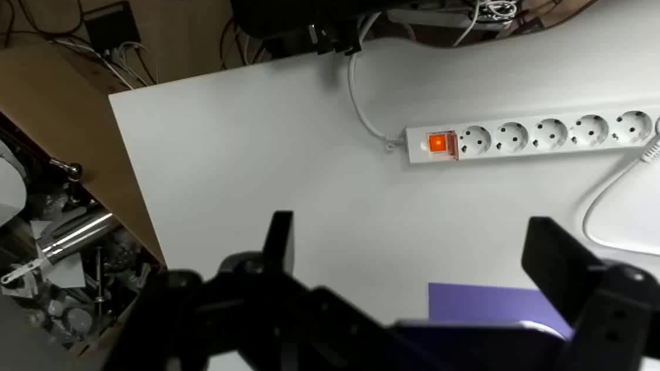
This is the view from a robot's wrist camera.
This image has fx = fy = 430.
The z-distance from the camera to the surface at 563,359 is 7.6 centimetres.
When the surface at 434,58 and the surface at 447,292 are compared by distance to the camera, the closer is the surface at 434,58.
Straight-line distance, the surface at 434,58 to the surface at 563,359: 52.3 centimetres.
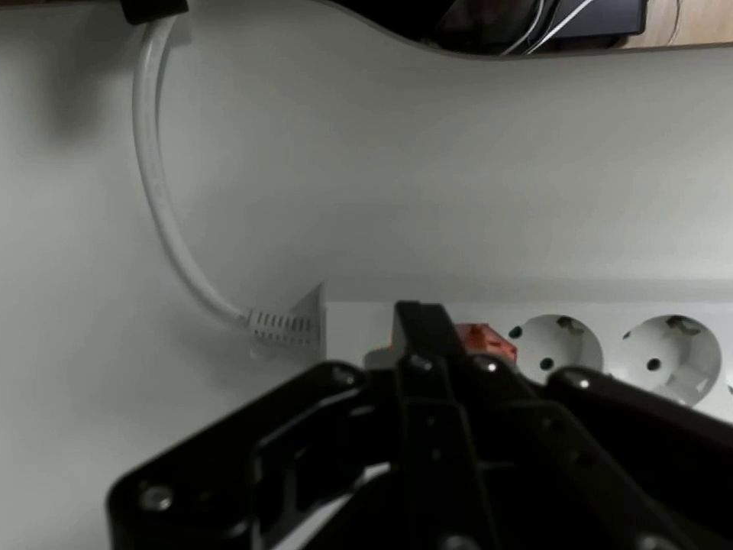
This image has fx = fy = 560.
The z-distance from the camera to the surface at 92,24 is 21.4 centimetres.
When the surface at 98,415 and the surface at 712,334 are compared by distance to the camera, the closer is the surface at 712,334.
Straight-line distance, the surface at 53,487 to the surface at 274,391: 20.8 centimetres.
